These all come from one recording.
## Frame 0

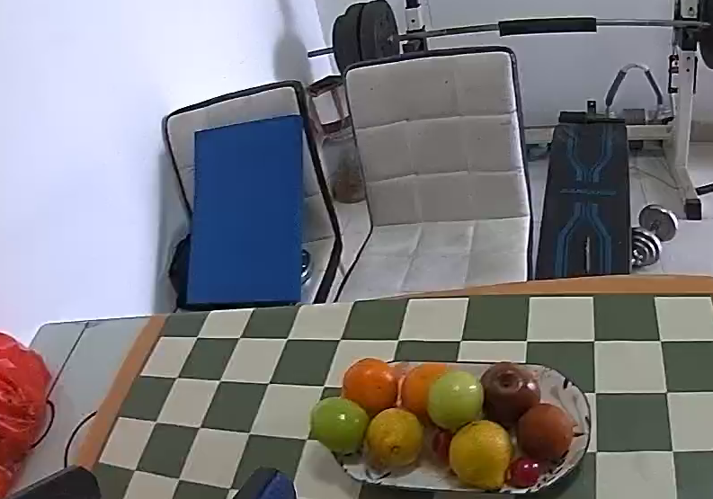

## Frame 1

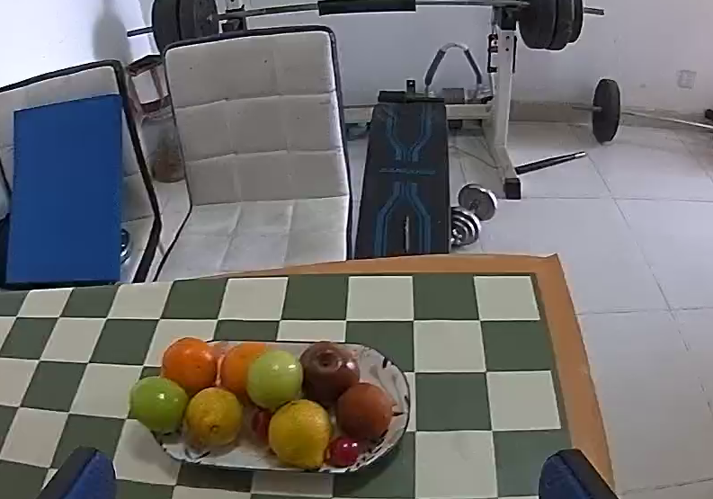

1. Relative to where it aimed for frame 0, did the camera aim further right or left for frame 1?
Right
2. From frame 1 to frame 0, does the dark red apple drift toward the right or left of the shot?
Right
